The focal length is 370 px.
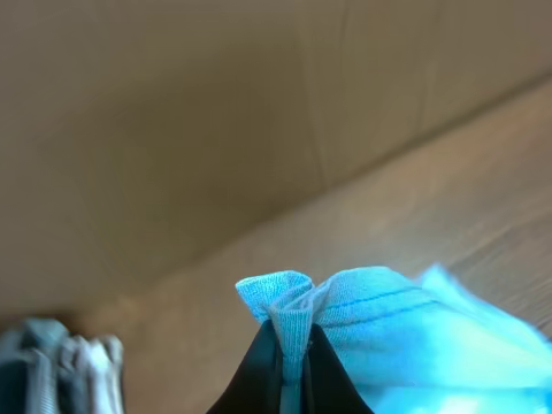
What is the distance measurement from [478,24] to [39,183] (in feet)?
1.357

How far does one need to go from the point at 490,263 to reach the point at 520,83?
0.258 meters

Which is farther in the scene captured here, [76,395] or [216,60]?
[76,395]

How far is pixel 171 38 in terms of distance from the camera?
0.766ft

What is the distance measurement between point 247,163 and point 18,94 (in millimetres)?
195

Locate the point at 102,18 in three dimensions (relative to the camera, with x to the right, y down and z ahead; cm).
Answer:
(-9.4, -10.3, 20.7)

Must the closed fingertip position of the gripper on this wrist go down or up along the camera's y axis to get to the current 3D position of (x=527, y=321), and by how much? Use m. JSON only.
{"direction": "down", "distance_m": 0.088}

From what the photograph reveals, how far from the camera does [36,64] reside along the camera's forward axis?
21.3 centimetres

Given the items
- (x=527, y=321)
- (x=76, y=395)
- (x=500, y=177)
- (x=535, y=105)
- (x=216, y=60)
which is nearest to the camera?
(x=216, y=60)

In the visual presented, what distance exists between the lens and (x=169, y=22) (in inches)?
8.83

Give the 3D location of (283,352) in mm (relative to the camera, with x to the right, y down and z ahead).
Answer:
(2, 30, 78)

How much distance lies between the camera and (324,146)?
411mm

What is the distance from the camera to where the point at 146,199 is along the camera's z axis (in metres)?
0.353

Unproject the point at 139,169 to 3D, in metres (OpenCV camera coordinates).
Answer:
(-0.113, -0.031, 0.317)

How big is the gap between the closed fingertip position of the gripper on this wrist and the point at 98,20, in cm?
20.2

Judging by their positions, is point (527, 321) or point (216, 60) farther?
point (527, 321)

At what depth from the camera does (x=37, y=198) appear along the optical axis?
0.966ft

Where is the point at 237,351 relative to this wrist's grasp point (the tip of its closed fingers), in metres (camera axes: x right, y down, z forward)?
(-0.049, 0.136, 0.347)

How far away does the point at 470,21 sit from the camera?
0.345 m

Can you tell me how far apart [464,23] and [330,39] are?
0.153 m

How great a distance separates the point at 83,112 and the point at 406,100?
12.50 inches

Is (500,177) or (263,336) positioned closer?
(263,336)

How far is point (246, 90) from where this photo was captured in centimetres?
29.3

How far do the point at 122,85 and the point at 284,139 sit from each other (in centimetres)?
16.3

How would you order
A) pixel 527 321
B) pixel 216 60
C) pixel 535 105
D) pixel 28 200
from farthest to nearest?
pixel 535 105 > pixel 527 321 > pixel 28 200 > pixel 216 60

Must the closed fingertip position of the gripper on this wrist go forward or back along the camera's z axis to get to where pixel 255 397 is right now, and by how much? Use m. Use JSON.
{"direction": "back", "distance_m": 0.036}

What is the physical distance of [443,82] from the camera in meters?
0.409
